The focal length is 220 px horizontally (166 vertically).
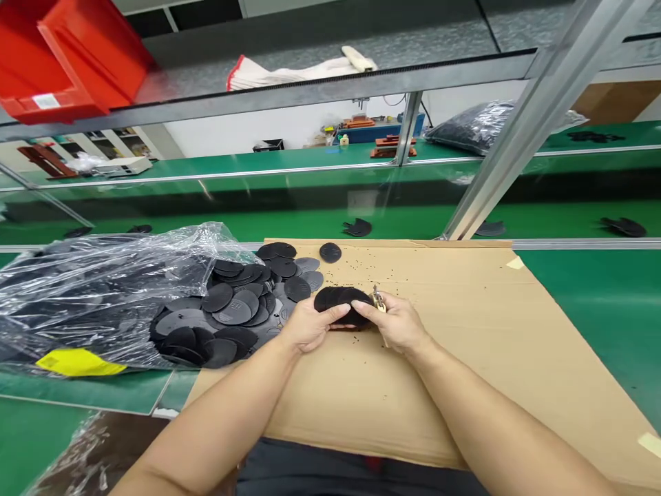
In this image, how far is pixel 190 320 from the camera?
1.124ft

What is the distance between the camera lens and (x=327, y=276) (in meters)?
0.46

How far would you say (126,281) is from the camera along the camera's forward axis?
0.32 m

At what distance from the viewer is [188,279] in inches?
14.40

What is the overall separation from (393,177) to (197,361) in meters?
1.07

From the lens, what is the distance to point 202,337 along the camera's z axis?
1.056 ft

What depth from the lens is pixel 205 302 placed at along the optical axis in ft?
1.18

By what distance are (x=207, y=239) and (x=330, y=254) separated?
26.1cm

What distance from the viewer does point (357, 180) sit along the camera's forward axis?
5.504ft

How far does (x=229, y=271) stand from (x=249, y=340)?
0.18 metres

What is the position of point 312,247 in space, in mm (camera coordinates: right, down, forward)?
(-47, 0, 527)

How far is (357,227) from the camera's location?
0.59 metres

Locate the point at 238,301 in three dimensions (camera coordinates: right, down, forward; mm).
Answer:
(-162, 123, 363)

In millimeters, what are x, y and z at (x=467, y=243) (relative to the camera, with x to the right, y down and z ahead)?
(292, -14, 499)

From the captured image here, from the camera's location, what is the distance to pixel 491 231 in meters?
0.55
